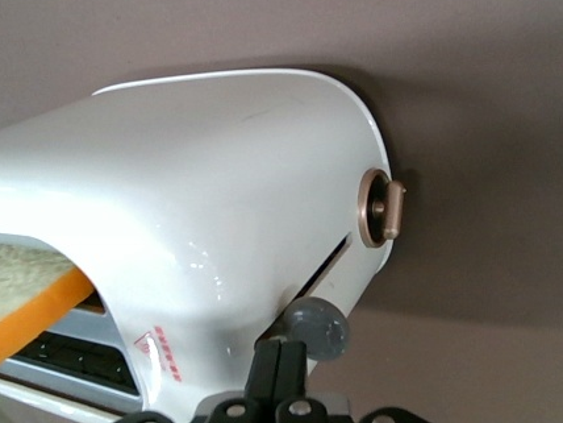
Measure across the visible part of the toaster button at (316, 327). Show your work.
True span ≈ 2.4 cm
Edges: (291, 303), (343, 352)
Span in pixels = √((343 − 291)² + (352 − 303)²) = 71 px
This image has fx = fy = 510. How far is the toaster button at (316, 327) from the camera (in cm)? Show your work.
Distance = focal length × true span ÷ span in pixels = 510 × 2.4 ÷ 71 = 17.2 cm
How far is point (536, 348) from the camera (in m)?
0.30
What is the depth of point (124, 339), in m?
0.18
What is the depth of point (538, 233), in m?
0.27
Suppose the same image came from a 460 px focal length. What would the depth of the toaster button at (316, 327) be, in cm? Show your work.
Distance = focal length × true span ÷ span in pixels = 460 × 2.4 ÷ 71 = 15.5 cm
